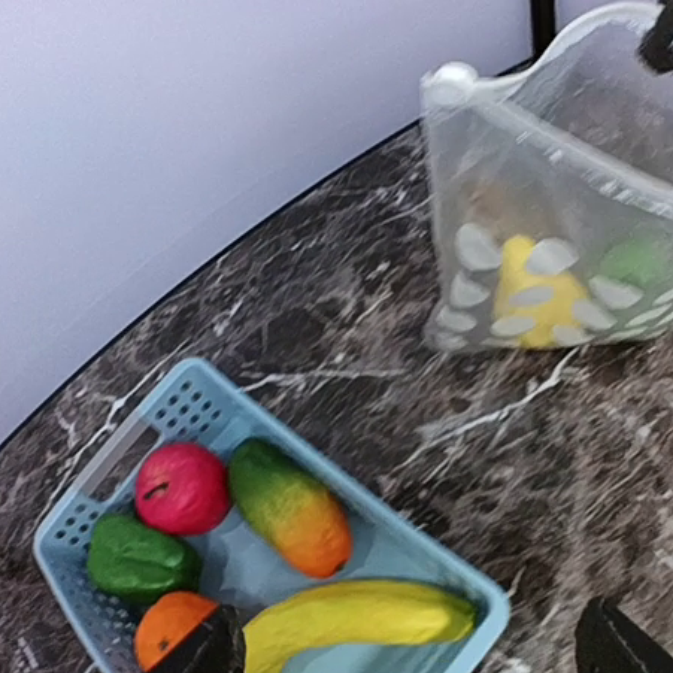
So, the banana or the basket near (x=196, y=406), which would you say is closer to the gripper's fingertips?
The banana
On screen, relative to the basket near (x=196, y=406), is the green pepper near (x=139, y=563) up or down?
Down
With the banana as reference, answer right or left: where is the green pepper in the image?
Left
